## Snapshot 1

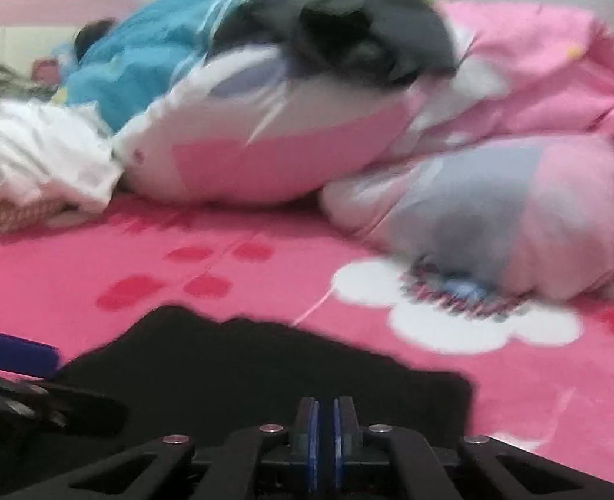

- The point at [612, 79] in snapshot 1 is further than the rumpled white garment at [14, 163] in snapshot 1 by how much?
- about 16.1 cm
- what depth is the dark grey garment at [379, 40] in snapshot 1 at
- about 44.0 cm
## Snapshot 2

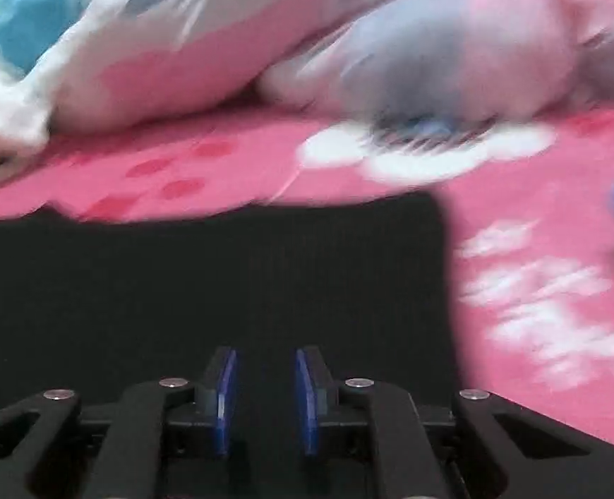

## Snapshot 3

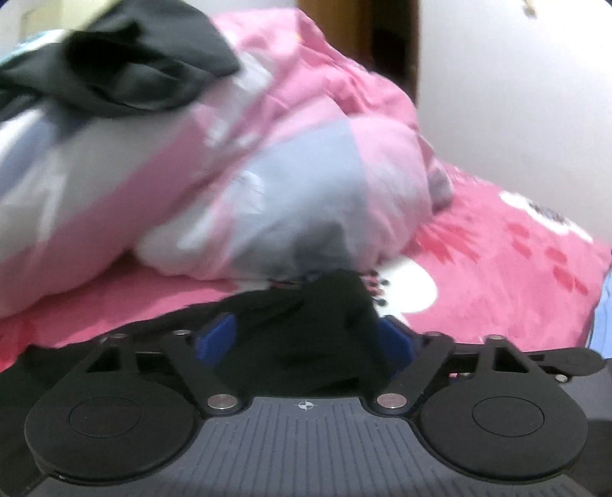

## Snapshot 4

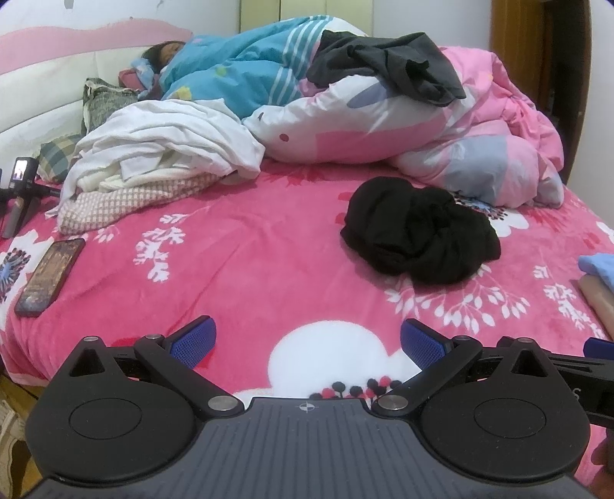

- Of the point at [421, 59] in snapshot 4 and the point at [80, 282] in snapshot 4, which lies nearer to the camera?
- the point at [80, 282] in snapshot 4
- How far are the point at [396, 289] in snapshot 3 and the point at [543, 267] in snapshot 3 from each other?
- about 26.8 cm
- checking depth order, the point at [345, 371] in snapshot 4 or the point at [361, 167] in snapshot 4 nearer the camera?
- the point at [345, 371] in snapshot 4
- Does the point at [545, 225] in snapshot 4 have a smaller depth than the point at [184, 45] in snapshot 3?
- no
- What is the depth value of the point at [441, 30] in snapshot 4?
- about 168.1 cm
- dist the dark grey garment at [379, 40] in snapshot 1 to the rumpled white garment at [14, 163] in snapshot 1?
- about 45.1 cm
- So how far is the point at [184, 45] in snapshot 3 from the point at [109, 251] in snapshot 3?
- about 22.0 cm
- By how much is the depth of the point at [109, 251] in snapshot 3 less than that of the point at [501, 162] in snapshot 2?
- 14.6 cm
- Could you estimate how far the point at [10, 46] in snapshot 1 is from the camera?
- about 95.5 cm
